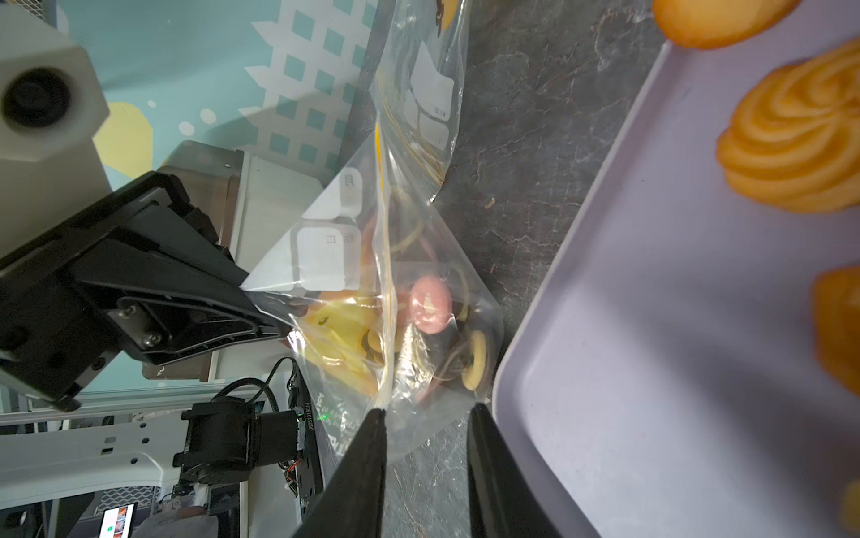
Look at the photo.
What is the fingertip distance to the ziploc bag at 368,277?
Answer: 5.9 centimetres
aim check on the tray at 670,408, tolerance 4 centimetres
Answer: No
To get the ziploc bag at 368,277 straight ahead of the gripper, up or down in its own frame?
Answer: Up
